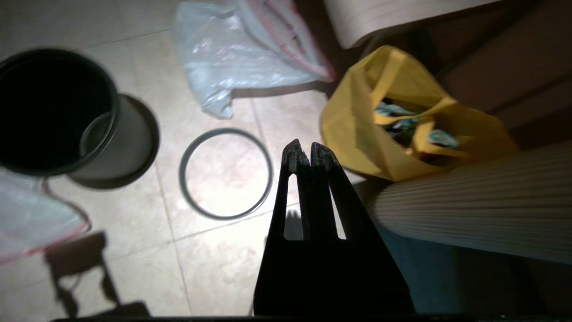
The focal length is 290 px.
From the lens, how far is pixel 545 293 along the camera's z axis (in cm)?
78.4

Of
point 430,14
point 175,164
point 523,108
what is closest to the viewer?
point 430,14

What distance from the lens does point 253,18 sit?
77.1 centimetres

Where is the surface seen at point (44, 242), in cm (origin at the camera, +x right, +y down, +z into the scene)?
(-59.4, 20.0, 69.8)

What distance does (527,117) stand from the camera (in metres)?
0.645

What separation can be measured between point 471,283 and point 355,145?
524mm

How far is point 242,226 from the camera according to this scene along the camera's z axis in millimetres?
779

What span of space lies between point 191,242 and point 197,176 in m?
0.176

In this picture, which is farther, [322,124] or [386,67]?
[322,124]

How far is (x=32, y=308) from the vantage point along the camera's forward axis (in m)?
0.701

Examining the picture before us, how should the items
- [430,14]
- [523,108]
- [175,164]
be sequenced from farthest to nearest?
[175,164], [523,108], [430,14]

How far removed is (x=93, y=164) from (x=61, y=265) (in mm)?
365

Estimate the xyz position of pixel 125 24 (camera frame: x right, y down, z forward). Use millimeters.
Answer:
(-491, -413, 866)

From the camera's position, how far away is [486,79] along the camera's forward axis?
0.713 metres

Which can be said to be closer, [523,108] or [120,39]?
[523,108]

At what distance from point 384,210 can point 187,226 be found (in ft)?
1.660

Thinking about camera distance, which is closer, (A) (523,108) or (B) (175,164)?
(A) (523,108)

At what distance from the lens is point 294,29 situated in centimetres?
79.8

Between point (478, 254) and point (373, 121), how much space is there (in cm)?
58.7

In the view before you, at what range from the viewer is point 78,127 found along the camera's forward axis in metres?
0.755

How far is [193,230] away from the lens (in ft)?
2.514

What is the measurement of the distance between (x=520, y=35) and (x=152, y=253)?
1.007 m

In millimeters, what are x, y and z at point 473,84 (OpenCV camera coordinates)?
(492, -203, 755)
